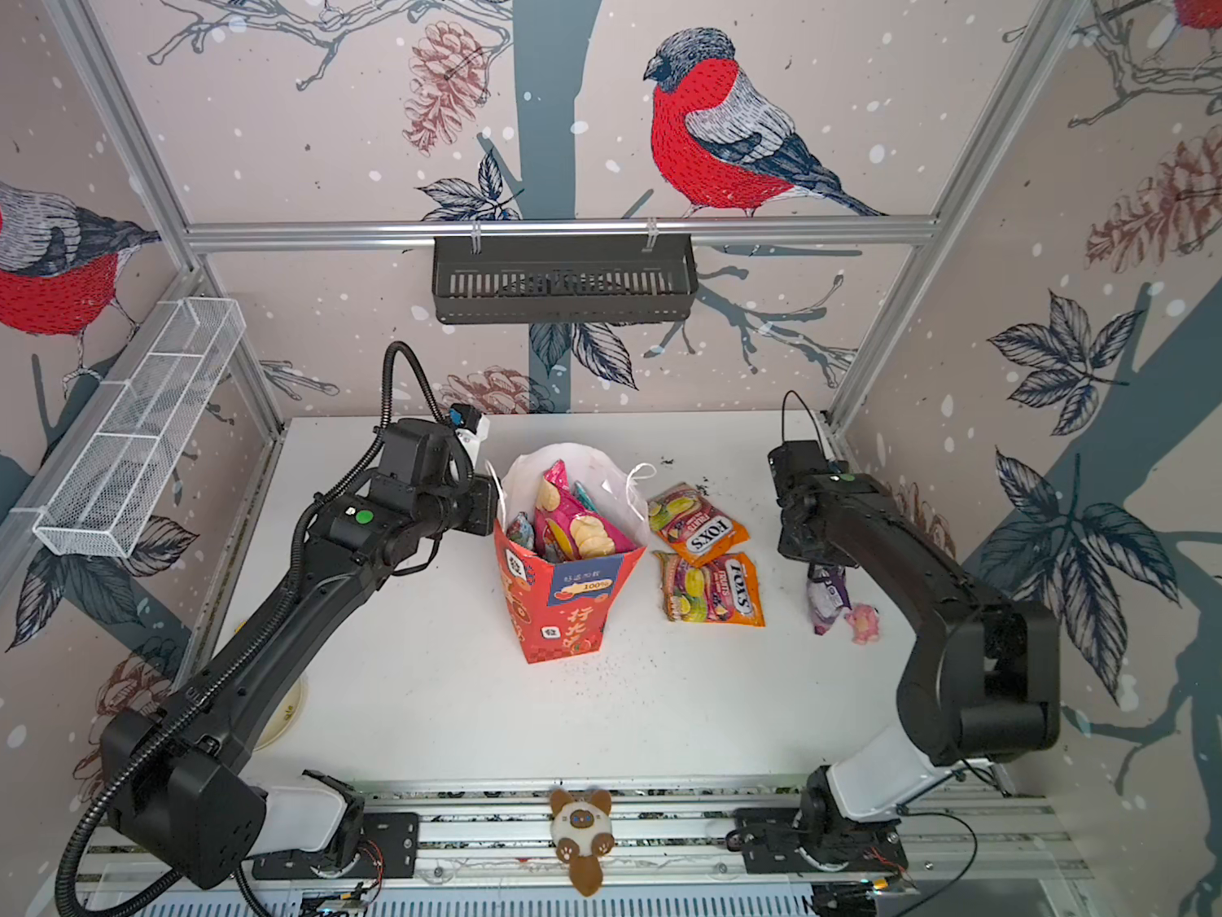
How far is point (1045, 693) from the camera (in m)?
0.459
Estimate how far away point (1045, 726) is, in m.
0.461
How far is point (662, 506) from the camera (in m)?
1.050
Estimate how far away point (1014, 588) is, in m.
0.812
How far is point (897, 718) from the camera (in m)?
0.516
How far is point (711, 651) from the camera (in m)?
0.919
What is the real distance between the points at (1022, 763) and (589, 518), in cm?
69.3
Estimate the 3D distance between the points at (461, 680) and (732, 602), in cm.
44.1
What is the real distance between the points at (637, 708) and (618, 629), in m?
0.122
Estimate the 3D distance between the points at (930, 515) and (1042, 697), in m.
0.598
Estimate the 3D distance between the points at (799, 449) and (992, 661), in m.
0.309
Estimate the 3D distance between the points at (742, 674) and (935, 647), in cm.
47.5
